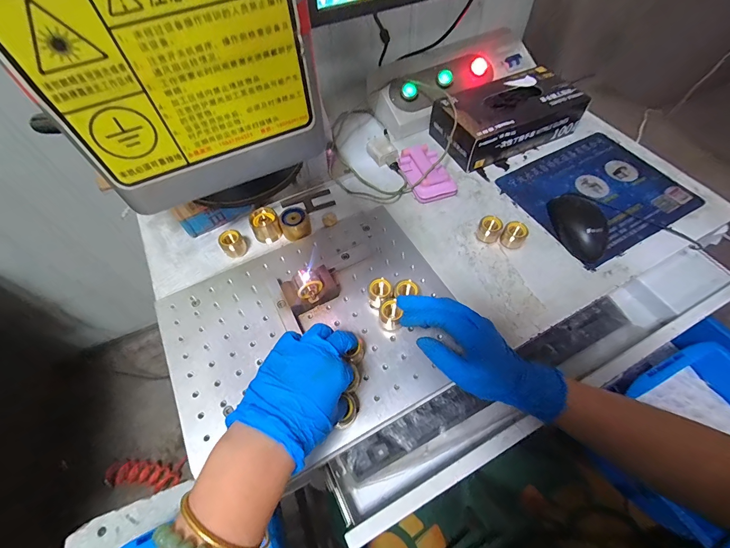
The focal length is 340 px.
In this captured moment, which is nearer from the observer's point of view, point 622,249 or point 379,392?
point 379,392

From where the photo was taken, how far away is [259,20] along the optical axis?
0.386 ft

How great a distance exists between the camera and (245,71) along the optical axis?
0.419ft

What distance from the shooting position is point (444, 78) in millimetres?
588

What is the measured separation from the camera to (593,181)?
52.8 cm

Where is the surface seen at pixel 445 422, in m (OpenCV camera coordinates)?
(0.098, 0.181, 0.410)

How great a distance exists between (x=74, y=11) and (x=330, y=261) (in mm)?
370

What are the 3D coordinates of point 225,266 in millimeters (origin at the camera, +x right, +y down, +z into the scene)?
(-194, -10, 469)

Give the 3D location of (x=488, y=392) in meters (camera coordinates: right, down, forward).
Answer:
(0.122, 0.118, 0.333)

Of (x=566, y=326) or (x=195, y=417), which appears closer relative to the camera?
(x=195, y=417)

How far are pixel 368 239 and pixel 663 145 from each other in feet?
2.62

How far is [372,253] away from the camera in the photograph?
46.6cm

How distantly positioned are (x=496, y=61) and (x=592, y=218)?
368mm

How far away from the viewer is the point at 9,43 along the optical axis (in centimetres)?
9.5

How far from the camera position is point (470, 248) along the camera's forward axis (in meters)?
0.47

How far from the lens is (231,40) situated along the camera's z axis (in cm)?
11.8

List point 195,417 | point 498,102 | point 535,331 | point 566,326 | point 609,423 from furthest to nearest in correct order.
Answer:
1. point 498,102
2. point 566,326
3. point 535,331
4. point 195,417
5. point 609,423

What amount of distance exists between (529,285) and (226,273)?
0.40m

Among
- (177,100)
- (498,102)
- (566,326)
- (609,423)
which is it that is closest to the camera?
(177,100)

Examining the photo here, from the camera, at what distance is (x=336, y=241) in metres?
0.48

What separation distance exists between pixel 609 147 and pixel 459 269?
36.8 centimetres

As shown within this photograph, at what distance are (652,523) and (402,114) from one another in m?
0.66

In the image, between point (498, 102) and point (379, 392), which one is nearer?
point (379, 392)
